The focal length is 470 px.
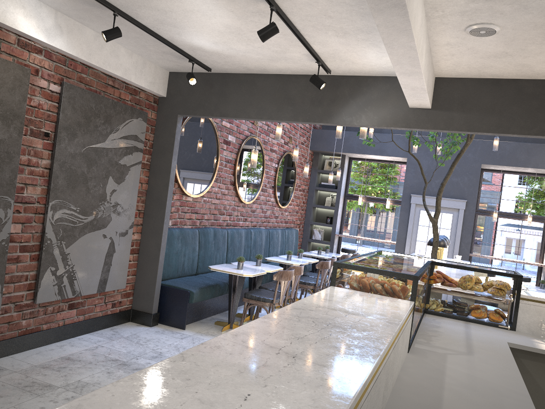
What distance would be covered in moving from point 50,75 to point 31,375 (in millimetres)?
2541

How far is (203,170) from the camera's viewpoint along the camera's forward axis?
6.74 metres

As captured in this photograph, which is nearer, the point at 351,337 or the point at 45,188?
the point at 351,337

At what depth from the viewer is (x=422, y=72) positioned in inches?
135

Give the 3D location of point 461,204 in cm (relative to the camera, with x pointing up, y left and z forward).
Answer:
(9, -393, 983)

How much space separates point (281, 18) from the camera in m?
3.47

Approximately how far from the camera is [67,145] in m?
4.38

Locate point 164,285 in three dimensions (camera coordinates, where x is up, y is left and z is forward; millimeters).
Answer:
(-924, 1308, 5729)

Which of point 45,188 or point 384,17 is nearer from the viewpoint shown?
point 384,17

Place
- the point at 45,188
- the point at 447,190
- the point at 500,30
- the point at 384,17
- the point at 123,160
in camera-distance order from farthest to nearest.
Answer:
the point at 447,190 > the point at 123,160 > the point at 45,188 > the point at 500,30 > the point at 384,17

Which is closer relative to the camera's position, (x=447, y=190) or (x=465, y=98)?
(x=465, y=98)

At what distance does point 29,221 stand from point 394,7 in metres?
3.45

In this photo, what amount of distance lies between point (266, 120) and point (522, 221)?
7.46 meters

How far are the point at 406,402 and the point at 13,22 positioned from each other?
3817mm

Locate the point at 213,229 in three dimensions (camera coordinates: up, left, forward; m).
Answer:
(-0.31, 0.87, 6.96)

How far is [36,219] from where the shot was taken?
4.23 meters

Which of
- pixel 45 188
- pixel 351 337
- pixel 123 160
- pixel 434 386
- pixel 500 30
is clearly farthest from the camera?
pixel 123 160

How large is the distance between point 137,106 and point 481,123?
3.58 m

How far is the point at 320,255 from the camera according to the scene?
917 cm

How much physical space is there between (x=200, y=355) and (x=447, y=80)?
3949 mm

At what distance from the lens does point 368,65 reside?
4397 millimetres

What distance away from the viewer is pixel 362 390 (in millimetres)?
1277

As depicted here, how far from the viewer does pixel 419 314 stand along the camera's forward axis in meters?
3.41
